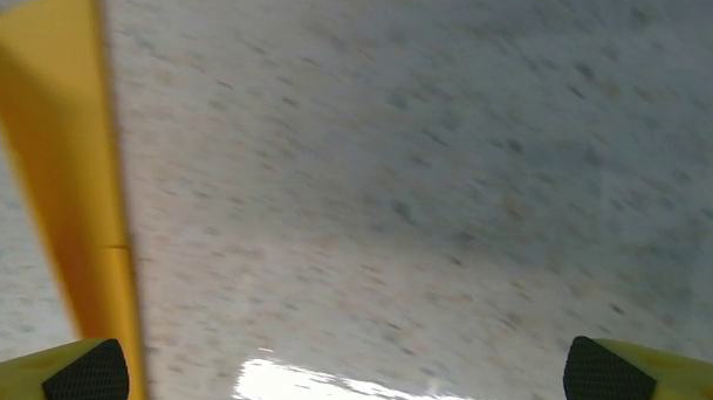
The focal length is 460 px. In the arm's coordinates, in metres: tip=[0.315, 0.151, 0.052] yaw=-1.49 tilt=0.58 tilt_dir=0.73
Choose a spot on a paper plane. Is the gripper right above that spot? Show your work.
Paper plane: at (75, 177)
Where the gripper would land: (401, 309)
Offset right in the image ≈ -0.132 m
Offset up in the image ≈ 0.042 m
Image right, in the arm's axes = (cos(yaw), sin(yaw)) = (cos(-1.49), sin(-1.49)) = (0.081, -0.997)
Image up, in the arm's axes = (-sin(yaw), cos(yaw)) = (0.997, 0.081)
Move = offset right × image right + offset up × image up = -0.132 × (0.081, -0.997) + 0.042 × (0.997, 0.081) = (0.031, 0.135) m
Goal = tip + move = (0.315, 0.151) + (0.031, 0.135) = (0.346, 0.286) m
Distance to move = √(0.031² + 0.135²) = 0.139 m
Lined up (within 0.02 m)? 0.139 ≥ 0.02, so no
